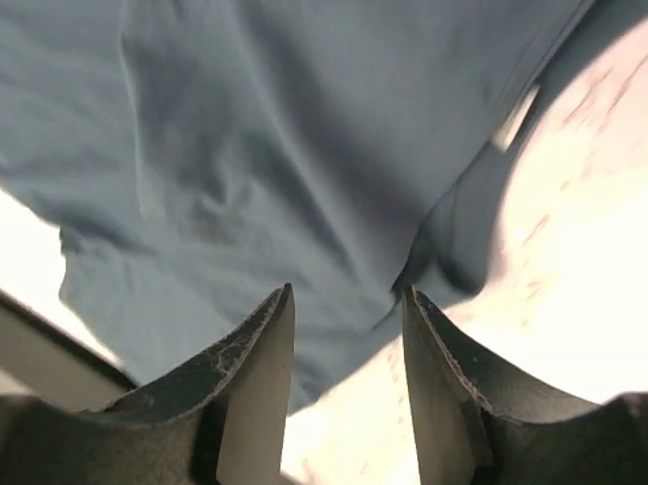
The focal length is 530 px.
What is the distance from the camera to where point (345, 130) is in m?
0.262

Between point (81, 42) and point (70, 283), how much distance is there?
8.41 inches

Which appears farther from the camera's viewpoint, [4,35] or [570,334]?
[4,35]

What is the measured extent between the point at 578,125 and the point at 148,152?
24.8 cm

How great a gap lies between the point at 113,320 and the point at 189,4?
285 millimetres

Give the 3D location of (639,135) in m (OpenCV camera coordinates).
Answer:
(0.125, -0.042, 0.199)

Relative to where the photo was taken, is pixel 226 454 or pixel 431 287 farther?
pixel 431 287

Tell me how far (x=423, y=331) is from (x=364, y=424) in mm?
275

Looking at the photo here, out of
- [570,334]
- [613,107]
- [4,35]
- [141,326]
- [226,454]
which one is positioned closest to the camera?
[226,454]

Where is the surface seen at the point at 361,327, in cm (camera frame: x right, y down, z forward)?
(2.3, 5.2, 32.2)

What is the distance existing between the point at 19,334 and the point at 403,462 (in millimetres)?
428

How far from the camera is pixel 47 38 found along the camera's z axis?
13.31 inches

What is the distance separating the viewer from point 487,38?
0.688ft

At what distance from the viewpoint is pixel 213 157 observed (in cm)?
31.6

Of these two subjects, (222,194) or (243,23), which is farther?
(222,194)

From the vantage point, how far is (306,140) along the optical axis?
0.275 metres

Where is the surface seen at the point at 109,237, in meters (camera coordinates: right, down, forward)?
(-0.158, -0.004, 0.396)

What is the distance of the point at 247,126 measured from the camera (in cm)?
29.3

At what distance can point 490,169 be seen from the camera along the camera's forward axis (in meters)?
0.235

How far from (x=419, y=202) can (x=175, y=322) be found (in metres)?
0.238

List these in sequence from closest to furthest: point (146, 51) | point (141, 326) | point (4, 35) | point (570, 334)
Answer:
point (570, 334) < point (146, 51) < point (4, 35) < point (141, 326)

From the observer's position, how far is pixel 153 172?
34.0 centimetres

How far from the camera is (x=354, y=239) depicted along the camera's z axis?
11.43 inches
